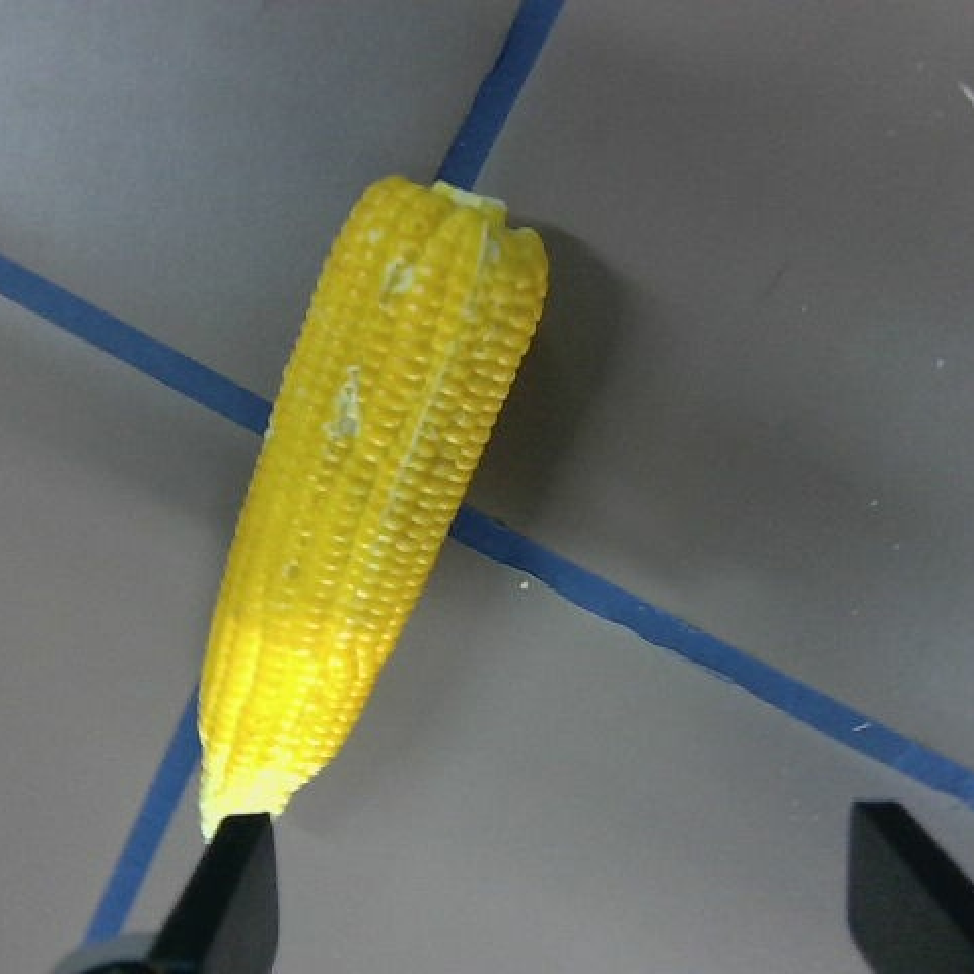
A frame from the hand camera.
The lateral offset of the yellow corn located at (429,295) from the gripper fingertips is 2.4 cm left.
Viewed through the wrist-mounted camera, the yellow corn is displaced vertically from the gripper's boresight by 9.4 cm up.
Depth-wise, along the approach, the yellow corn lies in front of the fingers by 5.5 cm.
